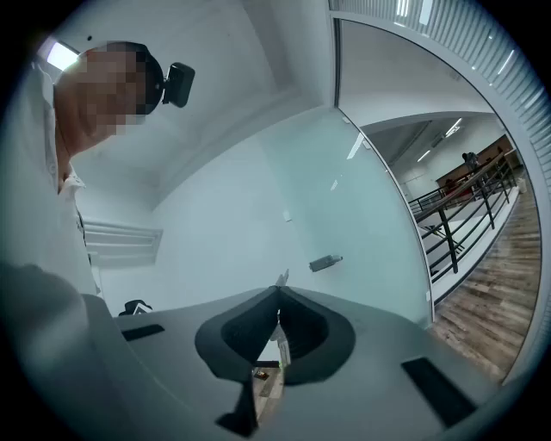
The distance from the camera to point (x=312, y=168) is 1037 mm.
Between point (x=313, y=165) and point (x=176, y=233), the one closer to the camera is point (x=313, y=165).
The straight-line distance between point (x=326, y=121) and point (x=241, y=279) is 1725 mm.
Between point (x=326, y=121) and point (x=226, y=166), the object deeper in the scene is point (x=226, y=166).
Point (x=258, y=109) has a depth from the camera of 1444 mm.
Taking depth into account, point (x=312, y=168) and point (x=258, y=109) are 1263 mm apart.
Seen from the camera, point (x=241, y=279) lies at a depth of 1079 mm.
The straight-line distance between point (x=176, y=233) and point (x=226, y=166) is 1095 mm.
